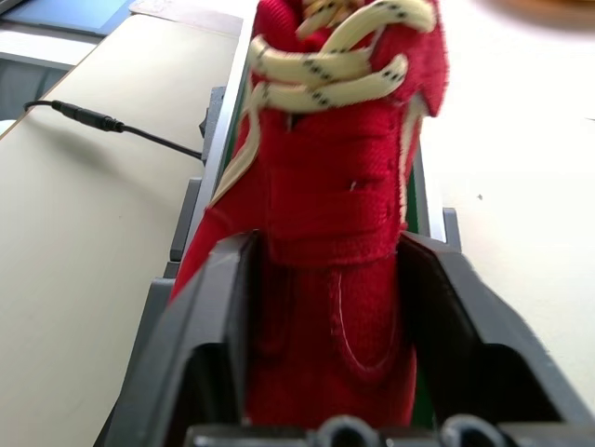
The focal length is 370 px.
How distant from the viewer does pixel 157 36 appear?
0.300 metres

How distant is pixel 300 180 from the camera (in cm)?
8.1

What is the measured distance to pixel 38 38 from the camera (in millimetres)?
408

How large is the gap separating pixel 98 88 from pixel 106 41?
6.0 cm

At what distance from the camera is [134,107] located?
25.7cm

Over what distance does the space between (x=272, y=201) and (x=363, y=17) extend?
43mm

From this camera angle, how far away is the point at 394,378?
0.259 ft

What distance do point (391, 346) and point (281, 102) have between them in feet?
0.193

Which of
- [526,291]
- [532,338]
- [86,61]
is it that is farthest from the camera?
[86,61]

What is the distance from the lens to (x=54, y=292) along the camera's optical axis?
0.185 metres

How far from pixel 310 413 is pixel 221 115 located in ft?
0.435

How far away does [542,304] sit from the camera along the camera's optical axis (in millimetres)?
184

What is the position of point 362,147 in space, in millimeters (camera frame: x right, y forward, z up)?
(14, 78, 16)

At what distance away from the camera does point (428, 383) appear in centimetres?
7.5

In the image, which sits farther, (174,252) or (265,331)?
(174,252)

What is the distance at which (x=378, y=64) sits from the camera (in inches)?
2.94

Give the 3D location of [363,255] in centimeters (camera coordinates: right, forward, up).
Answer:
(1.4, 7.7, -0.7)

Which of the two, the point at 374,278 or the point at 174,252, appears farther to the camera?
the point at 174,252

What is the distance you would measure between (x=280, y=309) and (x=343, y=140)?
0.040 metres

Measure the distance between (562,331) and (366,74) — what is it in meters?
0.176

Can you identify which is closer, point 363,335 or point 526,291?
point 363,335

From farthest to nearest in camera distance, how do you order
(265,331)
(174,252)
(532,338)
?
(174,252) > (265,331) > (532,338)

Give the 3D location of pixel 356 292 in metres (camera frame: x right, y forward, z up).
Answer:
(0.013, 0.078, -0.014)
